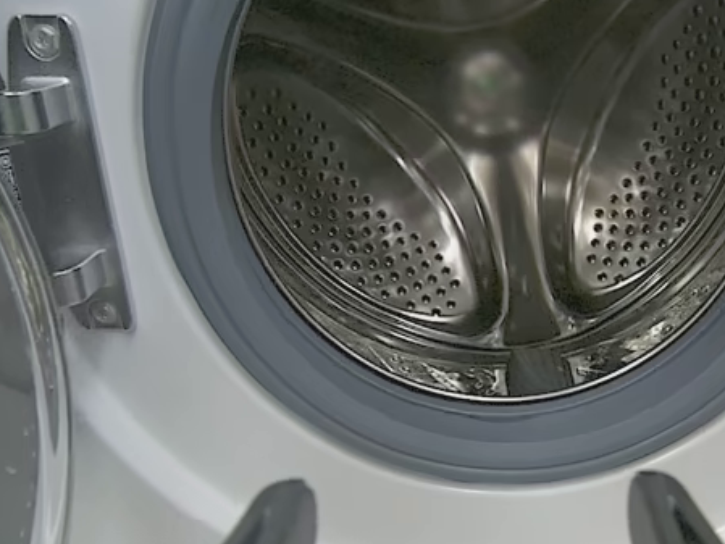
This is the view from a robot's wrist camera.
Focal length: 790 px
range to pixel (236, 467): 42.0 cm
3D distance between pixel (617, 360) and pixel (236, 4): 24.6 cm
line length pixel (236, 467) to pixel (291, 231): 12.5 cm
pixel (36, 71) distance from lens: 34.7 cm
